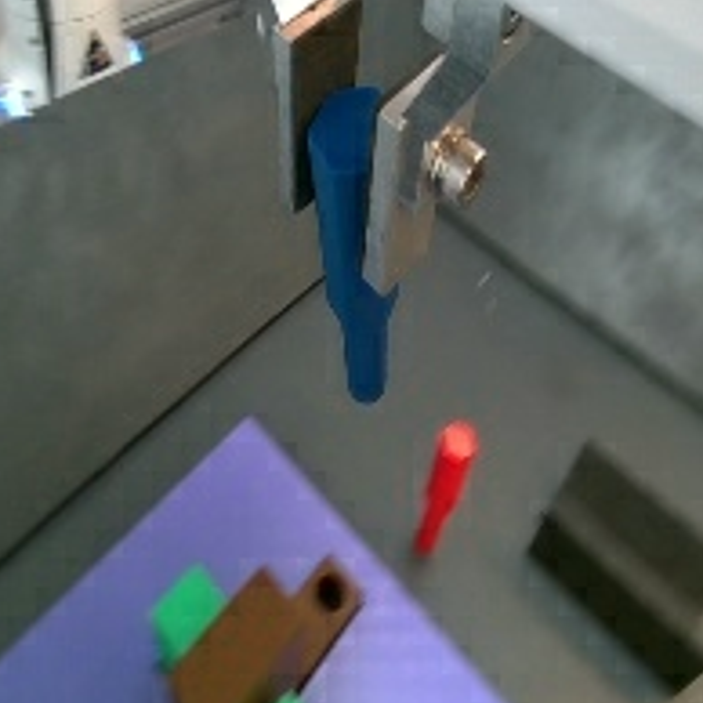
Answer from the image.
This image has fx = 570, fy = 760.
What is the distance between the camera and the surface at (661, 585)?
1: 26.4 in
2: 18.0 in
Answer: 2
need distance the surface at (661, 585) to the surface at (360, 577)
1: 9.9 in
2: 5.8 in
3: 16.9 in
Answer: 1
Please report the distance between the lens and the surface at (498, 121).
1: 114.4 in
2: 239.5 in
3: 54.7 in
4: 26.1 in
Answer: 4
